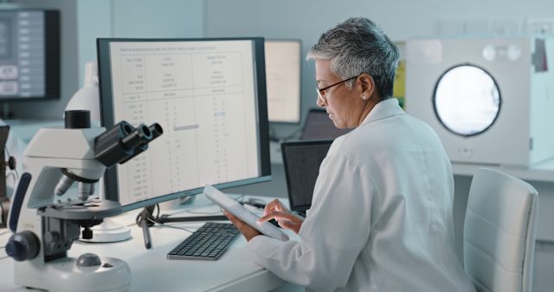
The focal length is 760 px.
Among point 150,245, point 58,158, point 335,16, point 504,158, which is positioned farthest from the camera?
point 335,16

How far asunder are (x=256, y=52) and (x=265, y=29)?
1.75 metres

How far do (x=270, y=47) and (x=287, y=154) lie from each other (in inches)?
61.6

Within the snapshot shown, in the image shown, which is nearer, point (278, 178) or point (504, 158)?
point (504, 158)

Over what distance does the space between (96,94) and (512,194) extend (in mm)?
951

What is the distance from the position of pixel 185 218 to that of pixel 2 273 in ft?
1.86

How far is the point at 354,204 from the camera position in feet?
4.73

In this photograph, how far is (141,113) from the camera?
173cm

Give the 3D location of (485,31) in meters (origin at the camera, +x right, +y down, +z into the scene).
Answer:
(0.89, -0.49, 3.23)

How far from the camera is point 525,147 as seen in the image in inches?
106

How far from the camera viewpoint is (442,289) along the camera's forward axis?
4.91ft

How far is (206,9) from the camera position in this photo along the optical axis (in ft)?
12.9

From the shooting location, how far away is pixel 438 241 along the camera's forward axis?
1536mm

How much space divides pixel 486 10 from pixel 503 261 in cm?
194

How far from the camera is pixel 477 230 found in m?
1.68

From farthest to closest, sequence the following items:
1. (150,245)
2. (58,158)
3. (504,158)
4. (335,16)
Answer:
(335,16), (504,158), (150,245), (58,158)

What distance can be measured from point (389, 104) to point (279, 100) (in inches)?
81.7

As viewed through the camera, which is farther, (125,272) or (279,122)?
(279,122)

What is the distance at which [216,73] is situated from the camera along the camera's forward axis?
1.92 metres

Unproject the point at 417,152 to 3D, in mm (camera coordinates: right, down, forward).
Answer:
(285, 14, 1536)

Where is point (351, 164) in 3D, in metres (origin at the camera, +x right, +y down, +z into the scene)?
(0.14, 0.03, 1.45)

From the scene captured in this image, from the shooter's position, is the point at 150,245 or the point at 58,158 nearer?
the point at 58,158

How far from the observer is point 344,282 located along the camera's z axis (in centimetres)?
148
